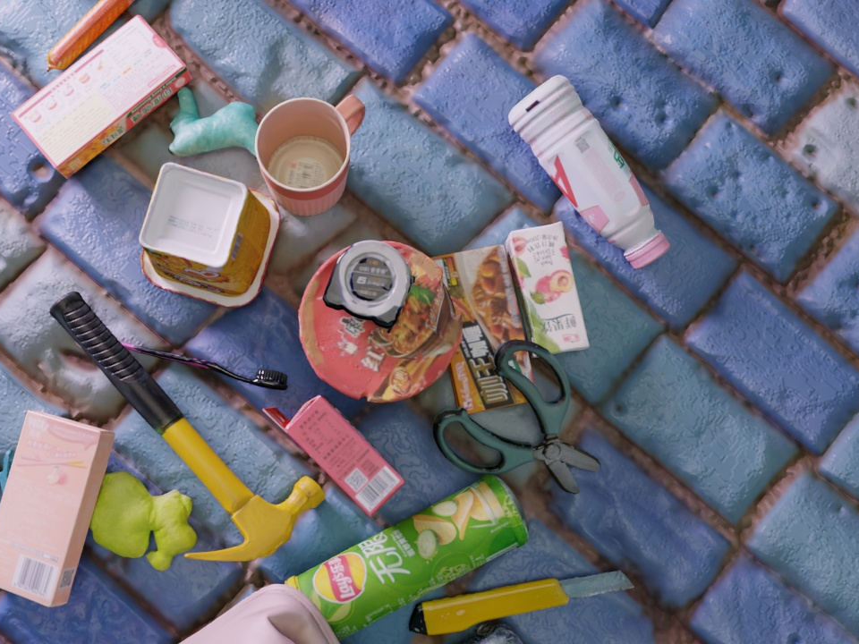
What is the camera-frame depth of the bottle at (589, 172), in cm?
78.9
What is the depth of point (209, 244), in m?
0.675
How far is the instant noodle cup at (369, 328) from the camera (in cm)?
74.0
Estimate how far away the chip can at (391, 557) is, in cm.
74.1
